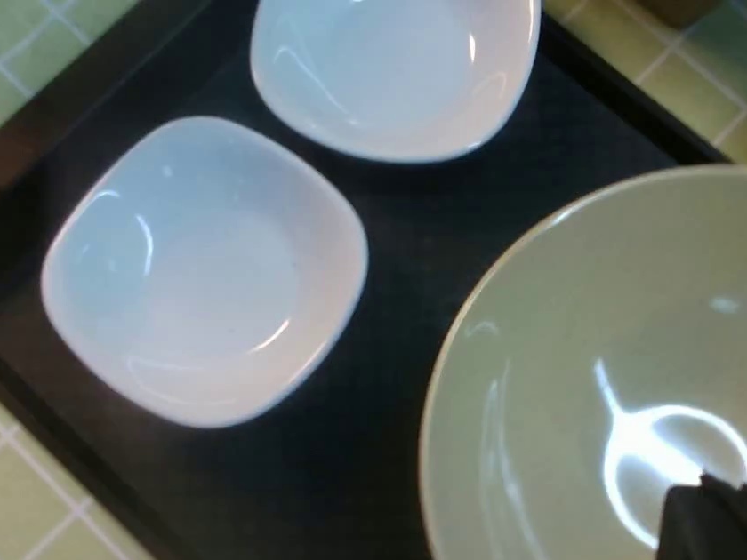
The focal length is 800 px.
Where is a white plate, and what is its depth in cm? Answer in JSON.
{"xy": [206, 265], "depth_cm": 37.3}
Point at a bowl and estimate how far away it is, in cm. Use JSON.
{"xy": [719, 323], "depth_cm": 32.1}
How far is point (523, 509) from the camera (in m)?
0.327
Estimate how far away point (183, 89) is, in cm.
39.3
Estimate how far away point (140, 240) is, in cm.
37.5
